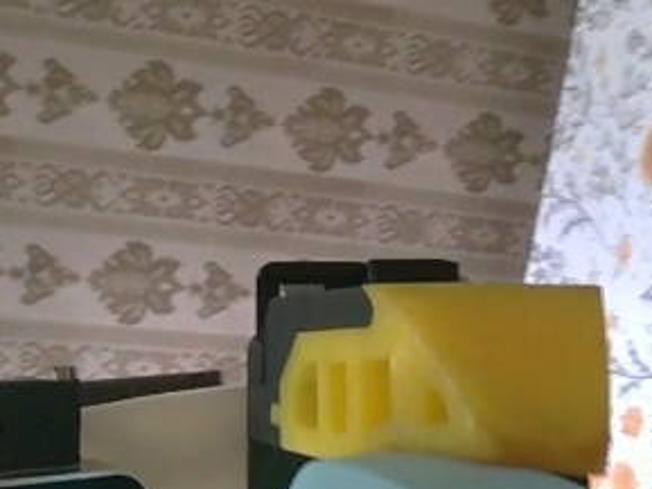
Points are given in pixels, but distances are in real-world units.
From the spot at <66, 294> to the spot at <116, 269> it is 4 cm.
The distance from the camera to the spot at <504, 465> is 10 cm.
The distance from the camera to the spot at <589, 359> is 11 cm.
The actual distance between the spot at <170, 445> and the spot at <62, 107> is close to 53 cm.
